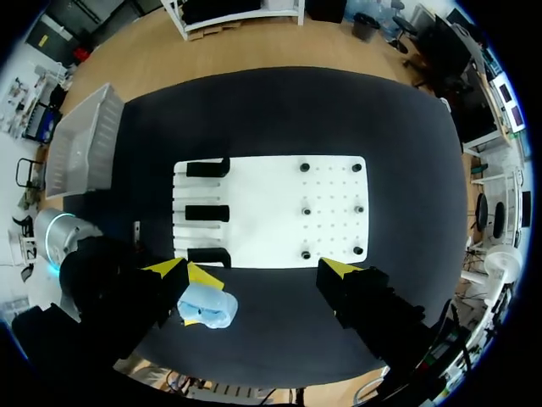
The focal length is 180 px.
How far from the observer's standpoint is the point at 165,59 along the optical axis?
1.153 meters

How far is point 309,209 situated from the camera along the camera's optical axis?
233 millimetres

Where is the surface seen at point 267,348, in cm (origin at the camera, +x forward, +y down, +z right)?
(23.7, 27.0, 1.3)

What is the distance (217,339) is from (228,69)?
4.910 ft

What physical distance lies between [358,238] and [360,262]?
0.132ft

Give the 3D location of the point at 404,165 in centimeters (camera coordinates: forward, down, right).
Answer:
(23.4, -5.6, 25.2)

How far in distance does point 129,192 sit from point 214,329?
29.3cm

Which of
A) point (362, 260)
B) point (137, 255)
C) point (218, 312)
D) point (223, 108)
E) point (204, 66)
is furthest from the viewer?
point (204, 66)

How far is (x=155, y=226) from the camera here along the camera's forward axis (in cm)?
26.4

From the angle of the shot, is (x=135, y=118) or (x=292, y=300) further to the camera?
(x=135, y=118)

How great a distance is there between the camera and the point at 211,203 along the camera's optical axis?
25.2 centimetres

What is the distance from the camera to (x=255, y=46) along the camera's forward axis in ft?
3.576

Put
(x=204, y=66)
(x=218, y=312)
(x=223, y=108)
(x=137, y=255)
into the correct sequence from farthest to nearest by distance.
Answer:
(x=204, y=66), (x=223, y=108), (x=137, y=255), (x=218, y=312)

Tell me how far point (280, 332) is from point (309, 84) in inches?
16.78

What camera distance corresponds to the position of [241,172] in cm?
25.2

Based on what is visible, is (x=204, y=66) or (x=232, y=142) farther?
(x=204, y=66)

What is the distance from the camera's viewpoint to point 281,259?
0.240m

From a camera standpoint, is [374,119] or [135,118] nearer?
[374,119]

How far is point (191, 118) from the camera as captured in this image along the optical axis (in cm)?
27.2

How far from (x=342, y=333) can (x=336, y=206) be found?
0.768 ft

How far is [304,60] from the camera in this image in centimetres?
104.5

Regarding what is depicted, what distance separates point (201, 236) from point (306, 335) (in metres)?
0.243

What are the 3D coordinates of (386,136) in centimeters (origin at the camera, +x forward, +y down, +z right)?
(24.0, -10.7, 21.9)
